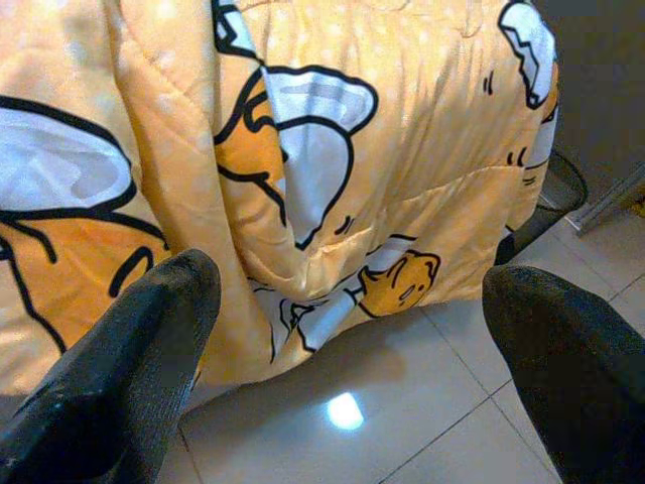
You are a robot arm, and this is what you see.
> Is the spot at pixel (190, 55) farther from the camera than the spot at pixel (524, 297), or is it the other way around?
The spot at pixel (190, 55).
> What's the distance to the spot at pixel (268, 121) from the camera position, in centimetres?
26.5 cm.
> is the spot at pixel (125, 237) further away than 17 cm from cam
(yes/no)
Yes.
> i need the depth for the spot at pixel (157, 192)
In centimetres, please.
24.0 cm.
> Guess how far the spot at pixel (98, 299) is from the lens. In centimetres, please.
23.1 cm.
> How far apart, point to point, are the spot at pixel (125, 237) and the spot at pixel (268, 121), in centimetres?
11.3 cm.
